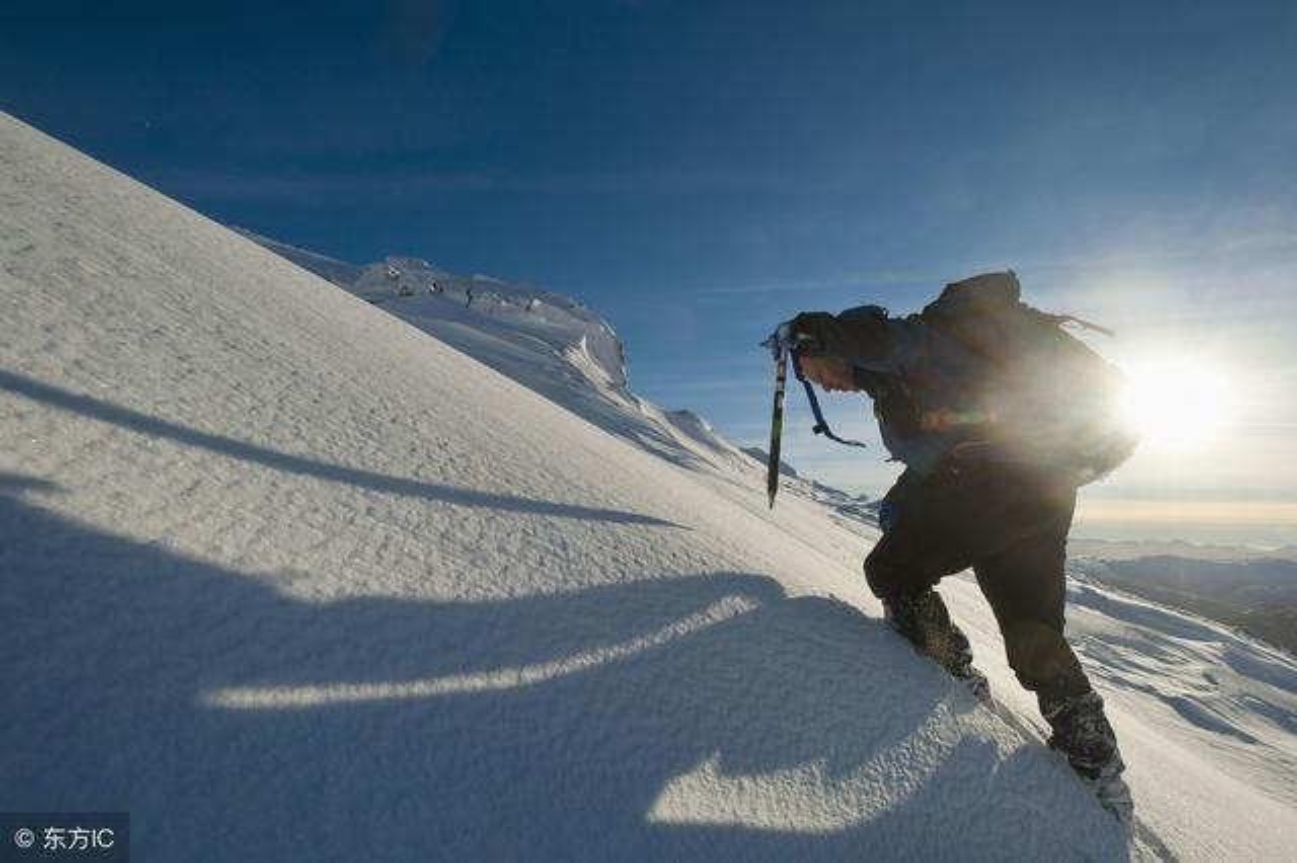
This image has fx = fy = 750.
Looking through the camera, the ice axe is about 2.14 m away.
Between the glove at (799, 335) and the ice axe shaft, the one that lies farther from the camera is the ice axe shaft.
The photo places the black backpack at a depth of 1.75 m.
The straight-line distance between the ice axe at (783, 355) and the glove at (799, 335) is 0.18 m.
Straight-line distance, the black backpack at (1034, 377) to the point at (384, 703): 1.53 m.
